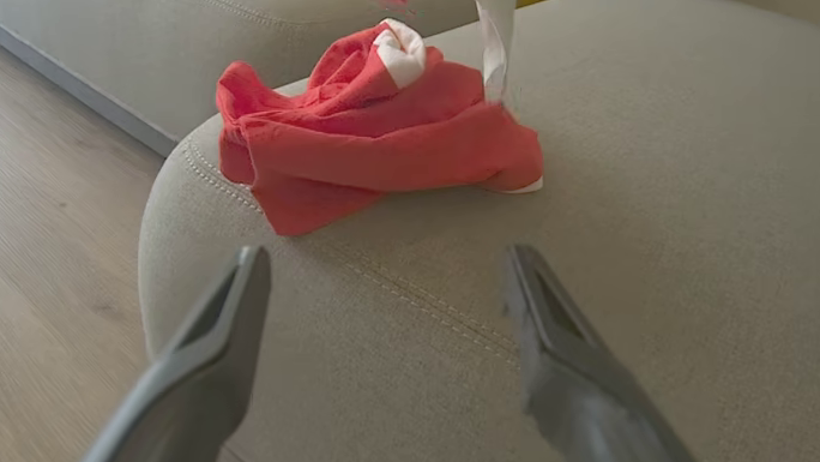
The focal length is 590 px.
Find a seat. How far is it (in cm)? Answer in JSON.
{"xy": [717, 175], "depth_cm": 41.9}
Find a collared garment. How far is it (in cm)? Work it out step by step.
Position in the image: (368, 135)
Opposite edges: (220, 153), (484, 100)
Size in pixels = sqrt((484 - 220)^2 + (153 - 100)^2) = 269 px
Real size ≈ 16.4 cm
Distance = focal length * real size / size in pixels = 590 * 16.4 / 269 = 36.0 cm
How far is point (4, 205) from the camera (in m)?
0.869
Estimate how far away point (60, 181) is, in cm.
93.1
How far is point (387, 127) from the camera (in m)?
0.342
